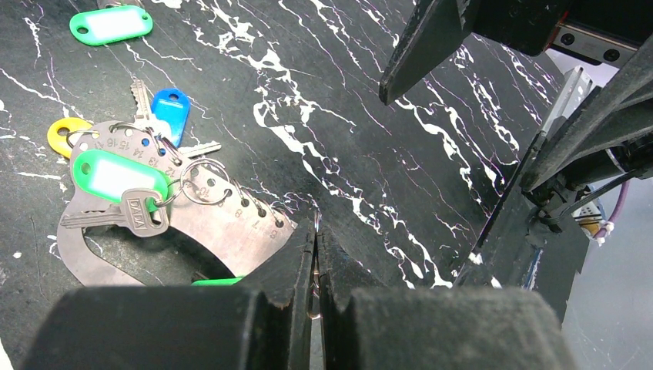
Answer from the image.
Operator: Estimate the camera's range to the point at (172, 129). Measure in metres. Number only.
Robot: 0.206
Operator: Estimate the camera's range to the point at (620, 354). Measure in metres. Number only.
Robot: 0.361
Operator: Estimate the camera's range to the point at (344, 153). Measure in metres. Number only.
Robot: 0.273
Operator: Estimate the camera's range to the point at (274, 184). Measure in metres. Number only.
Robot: 0.234
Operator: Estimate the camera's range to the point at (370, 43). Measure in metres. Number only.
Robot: 0.339
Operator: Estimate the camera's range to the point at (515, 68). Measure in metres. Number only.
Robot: 0.483
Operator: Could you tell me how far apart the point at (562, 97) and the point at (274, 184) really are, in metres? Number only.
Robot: 0.532
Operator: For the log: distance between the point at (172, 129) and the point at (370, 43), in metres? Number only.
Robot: 0.225
